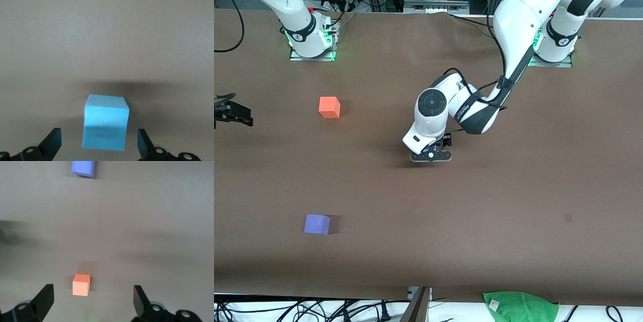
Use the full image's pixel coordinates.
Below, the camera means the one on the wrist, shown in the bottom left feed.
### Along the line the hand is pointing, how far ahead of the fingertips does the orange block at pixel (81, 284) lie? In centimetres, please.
Approx. 35.4 cm.

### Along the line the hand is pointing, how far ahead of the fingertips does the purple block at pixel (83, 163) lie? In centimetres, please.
Approx. 28.1 cm.

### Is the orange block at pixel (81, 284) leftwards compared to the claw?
Yep

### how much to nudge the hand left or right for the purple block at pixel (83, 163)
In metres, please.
Looks like 0.048 m left.

